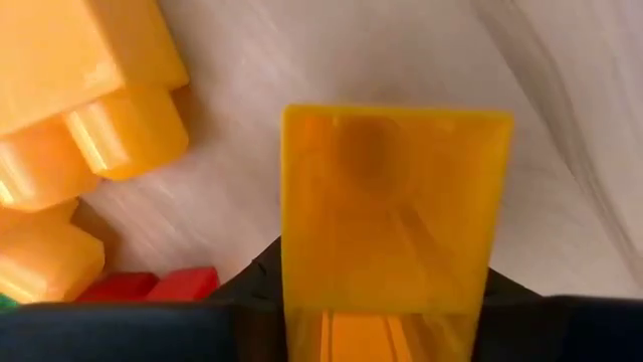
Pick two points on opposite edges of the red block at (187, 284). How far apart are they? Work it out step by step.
Actual size ≈ 2.1 cm
Endpoints: (152, 289), (217, 281)
Size in the image = √((217 - 152)² + (289 - 281)²) = 65 px
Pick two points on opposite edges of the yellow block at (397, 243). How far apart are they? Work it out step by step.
Actual size ≈ 3.9 cm
Endpoints: (397, 109), (397, 323)
Size in the image = 323 - 109 = 214 px
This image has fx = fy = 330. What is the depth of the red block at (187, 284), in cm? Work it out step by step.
Distance = focal length × actual size / size in the image = 330 × 2.1 / 65 = 10.7 cm
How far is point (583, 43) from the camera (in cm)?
8.7
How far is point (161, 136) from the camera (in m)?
0.084
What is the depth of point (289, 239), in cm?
5.8
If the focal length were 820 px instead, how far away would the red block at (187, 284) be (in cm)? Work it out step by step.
Distance = focal length × actual size / size in the image = 820 × 2.1 / 65 = 26.5 cm
